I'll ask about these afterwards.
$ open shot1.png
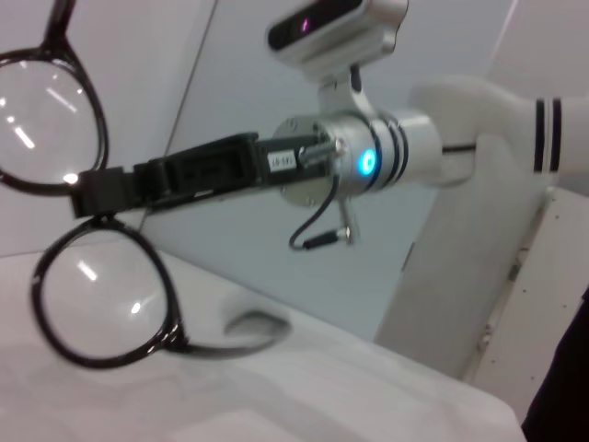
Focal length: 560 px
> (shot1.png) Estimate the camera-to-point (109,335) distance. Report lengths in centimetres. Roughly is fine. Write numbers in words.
fifty centimetres
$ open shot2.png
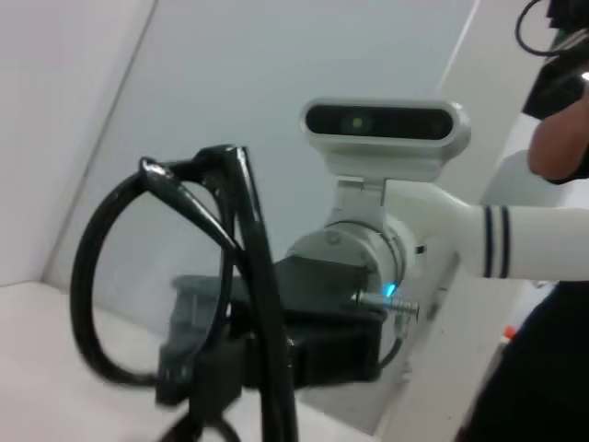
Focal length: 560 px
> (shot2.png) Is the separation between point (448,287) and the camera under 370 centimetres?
yes
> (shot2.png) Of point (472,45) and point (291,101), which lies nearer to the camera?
point (291,101)
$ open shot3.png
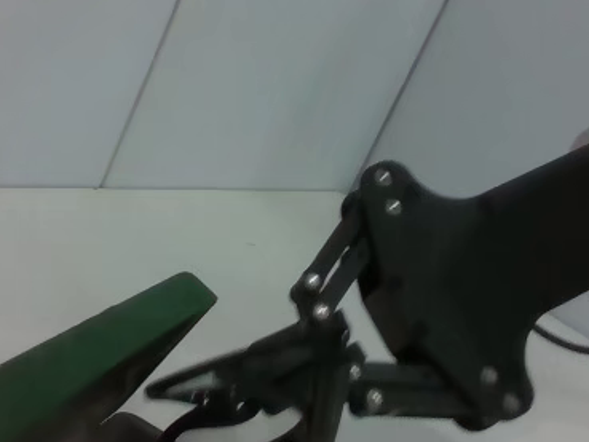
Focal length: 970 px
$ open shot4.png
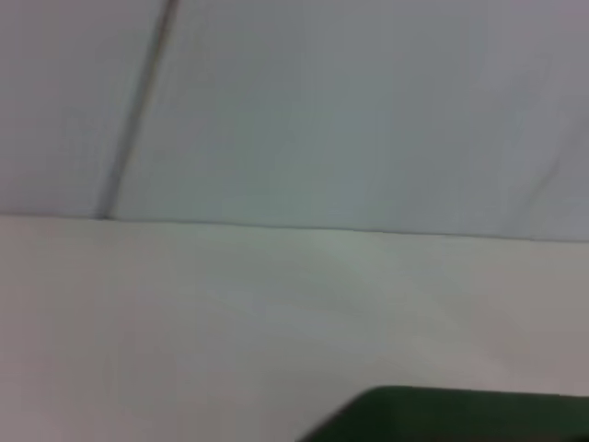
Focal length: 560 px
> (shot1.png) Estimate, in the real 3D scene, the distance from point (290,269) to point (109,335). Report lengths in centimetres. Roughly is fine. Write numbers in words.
thirty-four centimetres
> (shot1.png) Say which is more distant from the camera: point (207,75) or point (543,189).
point (543,189)
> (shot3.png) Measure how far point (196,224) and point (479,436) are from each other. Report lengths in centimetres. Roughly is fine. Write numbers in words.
twenty-three centimetres
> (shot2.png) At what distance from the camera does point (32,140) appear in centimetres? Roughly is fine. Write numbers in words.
sixty-one centimetres
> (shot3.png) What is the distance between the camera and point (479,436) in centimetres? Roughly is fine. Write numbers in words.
fifty-five centimetres
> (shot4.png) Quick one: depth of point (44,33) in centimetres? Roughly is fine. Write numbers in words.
twenty-five centimetres
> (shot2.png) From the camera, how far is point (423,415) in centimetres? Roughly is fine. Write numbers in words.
one hundred seventy-six centimetres
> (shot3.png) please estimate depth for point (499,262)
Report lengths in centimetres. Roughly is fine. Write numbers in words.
thirty-two centimetres
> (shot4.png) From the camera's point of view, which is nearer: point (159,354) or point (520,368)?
point (159,354)
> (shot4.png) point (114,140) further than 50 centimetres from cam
no
